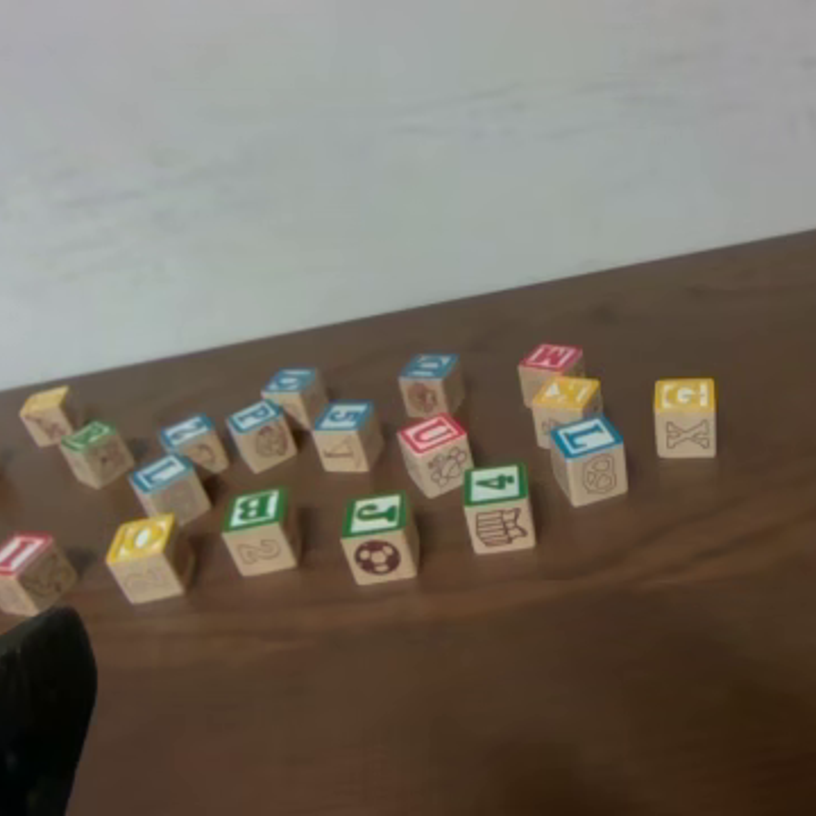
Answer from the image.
Is the block seen at (x=261, y=522) most distant from the left or right edge of the photo?
right
Which direction, left or right, in the image should the block seen at (x=261, y=522) be carried to place it onto the wooden cube seen at (x=23, y=574)?
left
Right or left: which direction should I push the wooden cube seen at (x=23, y=574) to close its gap with the photo's centre line?
right
